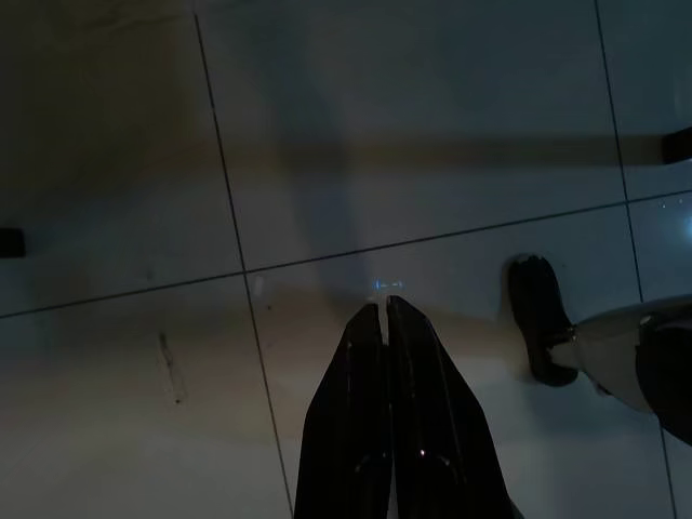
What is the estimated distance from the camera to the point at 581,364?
487mm

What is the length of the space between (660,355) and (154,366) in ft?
2.049

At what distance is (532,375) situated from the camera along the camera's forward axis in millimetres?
659

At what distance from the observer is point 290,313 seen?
25.38 inches

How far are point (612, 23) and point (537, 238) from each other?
338mm

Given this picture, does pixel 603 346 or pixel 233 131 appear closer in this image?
pixel 603 346

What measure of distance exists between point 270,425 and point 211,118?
0.466m

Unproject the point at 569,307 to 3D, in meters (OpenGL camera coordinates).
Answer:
(0.328, -0.077, -0.656)

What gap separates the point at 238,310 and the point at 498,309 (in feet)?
1.276

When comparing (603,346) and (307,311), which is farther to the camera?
(307,311)

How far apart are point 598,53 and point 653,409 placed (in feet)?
1.741

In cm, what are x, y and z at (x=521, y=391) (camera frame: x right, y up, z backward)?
(25.7, -20.5, -65.9)

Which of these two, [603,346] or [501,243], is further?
[501,243]

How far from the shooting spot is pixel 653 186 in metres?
0.655

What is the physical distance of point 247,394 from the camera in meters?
0.649

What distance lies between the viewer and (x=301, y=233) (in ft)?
2.099

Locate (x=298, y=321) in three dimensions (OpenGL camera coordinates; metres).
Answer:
(-0.080, -0.096, -0.646)

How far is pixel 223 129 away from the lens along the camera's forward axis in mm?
638

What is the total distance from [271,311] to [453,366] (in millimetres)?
581

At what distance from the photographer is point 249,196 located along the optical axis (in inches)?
25.11

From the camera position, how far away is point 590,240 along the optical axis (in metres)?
0.654
